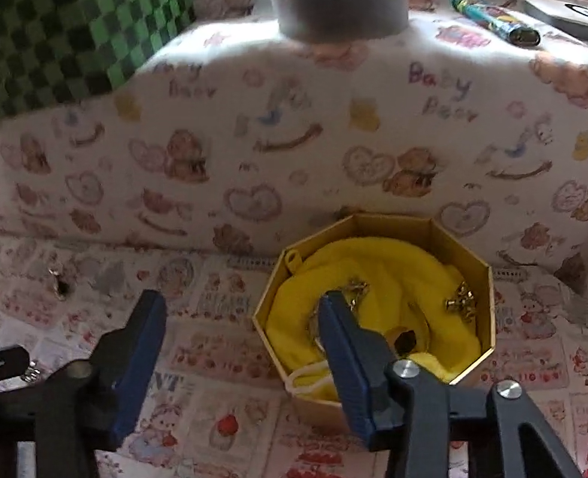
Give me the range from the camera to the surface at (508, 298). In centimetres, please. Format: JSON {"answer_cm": 21.1}
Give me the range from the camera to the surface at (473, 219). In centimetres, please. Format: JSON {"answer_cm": 20.9}
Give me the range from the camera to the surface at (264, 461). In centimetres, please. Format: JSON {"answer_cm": 15.7}
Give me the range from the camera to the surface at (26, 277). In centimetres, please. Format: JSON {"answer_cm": 25.6}
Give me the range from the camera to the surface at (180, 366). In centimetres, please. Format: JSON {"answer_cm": 20.1}
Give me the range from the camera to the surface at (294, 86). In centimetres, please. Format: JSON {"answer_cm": 16.6}
